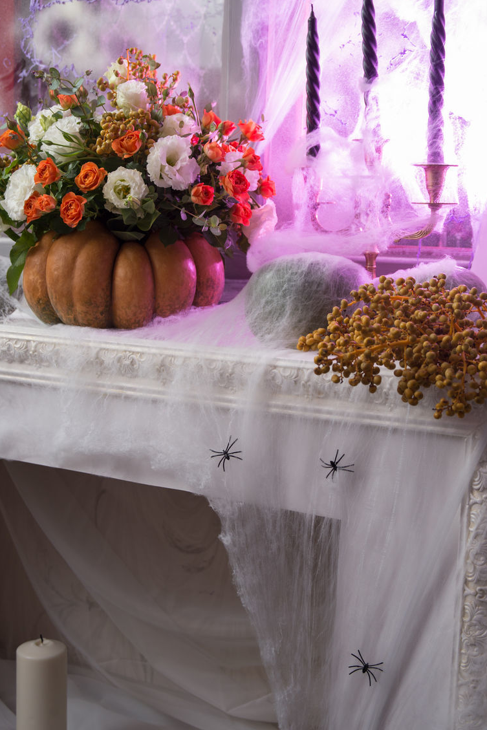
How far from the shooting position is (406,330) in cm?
74

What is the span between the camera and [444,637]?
837 millimetres

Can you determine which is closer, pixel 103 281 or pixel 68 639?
pixel 103 281

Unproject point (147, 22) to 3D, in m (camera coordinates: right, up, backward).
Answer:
(-0.19, 0.67, -1.38)

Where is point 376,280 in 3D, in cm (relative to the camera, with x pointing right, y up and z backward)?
(20, 13, -109)

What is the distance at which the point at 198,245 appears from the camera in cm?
113

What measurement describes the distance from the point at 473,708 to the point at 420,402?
1.15ft

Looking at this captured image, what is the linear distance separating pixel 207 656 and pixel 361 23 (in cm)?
120

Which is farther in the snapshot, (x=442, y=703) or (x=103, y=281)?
(x=103, y=281)

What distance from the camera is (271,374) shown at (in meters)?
0.90

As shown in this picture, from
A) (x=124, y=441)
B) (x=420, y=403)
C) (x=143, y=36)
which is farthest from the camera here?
(x=143, y=36)

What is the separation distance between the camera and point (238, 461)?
0.94 m

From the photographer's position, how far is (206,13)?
132cm

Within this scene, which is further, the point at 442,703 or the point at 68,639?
the point at 68,639

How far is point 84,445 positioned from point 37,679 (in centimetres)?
40

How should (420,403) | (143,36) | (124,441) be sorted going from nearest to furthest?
(420,403), (124,441), (143,36)

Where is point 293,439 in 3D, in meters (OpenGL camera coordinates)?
(0.06, -0.09, -0.91)

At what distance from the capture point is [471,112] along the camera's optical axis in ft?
3.65

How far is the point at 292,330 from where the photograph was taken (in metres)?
0.97

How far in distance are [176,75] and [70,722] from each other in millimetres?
1215

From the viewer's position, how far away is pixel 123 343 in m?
1.01

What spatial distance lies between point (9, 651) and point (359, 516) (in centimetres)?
114

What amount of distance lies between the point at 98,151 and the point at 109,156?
0.03 meters
